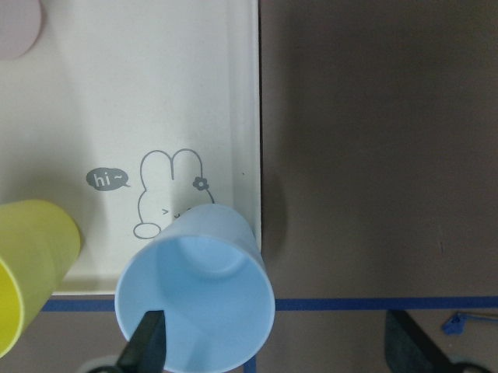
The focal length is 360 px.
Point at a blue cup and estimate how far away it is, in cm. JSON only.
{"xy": [198, 299], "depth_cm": 23.3}
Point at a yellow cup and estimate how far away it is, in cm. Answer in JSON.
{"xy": [32, 265], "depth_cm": 18.6}
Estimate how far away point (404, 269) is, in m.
0.261
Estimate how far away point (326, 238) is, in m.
0.255
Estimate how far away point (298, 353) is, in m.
0.279
